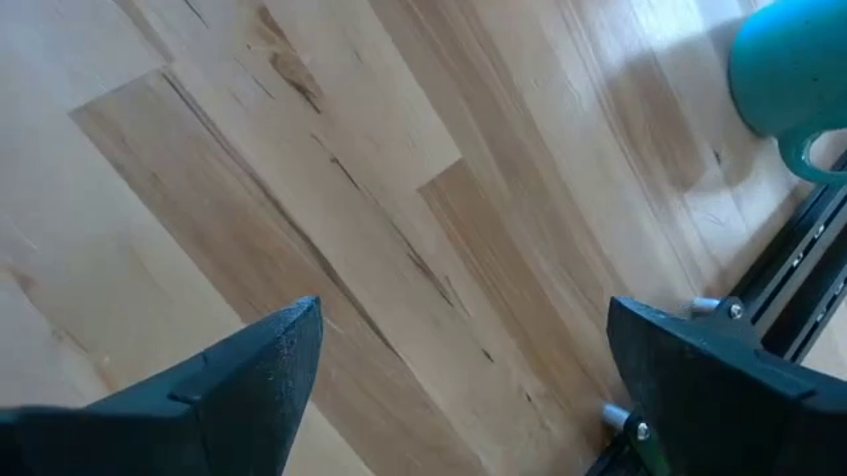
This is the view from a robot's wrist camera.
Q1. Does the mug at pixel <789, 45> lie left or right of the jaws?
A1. Relative to the end effector, the mug at pixel <789, 45> falls on the right.

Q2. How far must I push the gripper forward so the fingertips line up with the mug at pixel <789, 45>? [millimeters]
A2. The approach-axis offset between the TCP and the mug at pixel <789, 45> is 209 millimeters.

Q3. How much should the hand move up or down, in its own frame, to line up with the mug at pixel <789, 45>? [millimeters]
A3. In the gripper's frame, the vertical correction needed to align with the mug at pixel <789, 45> is 78 millimeters up.

